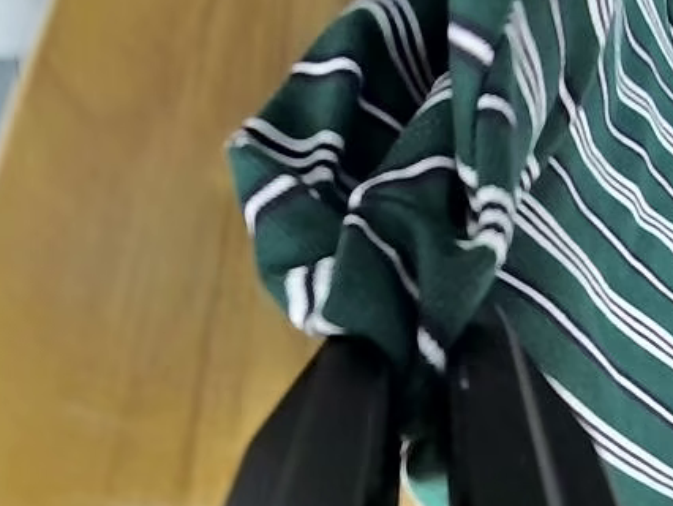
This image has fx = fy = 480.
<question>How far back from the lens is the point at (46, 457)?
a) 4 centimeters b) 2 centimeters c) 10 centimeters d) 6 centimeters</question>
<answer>c)</answer>
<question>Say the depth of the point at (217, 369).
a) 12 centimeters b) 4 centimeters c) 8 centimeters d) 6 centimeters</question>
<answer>a)</answer>
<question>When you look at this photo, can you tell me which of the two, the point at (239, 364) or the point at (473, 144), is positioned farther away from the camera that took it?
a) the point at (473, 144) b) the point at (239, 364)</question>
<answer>b)</answer>
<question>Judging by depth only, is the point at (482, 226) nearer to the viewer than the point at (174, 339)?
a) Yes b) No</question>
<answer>a)</answer>
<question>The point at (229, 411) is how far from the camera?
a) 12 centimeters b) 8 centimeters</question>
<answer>a)</answer>
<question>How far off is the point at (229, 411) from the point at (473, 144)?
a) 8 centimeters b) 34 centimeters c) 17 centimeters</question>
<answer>a)</answer>
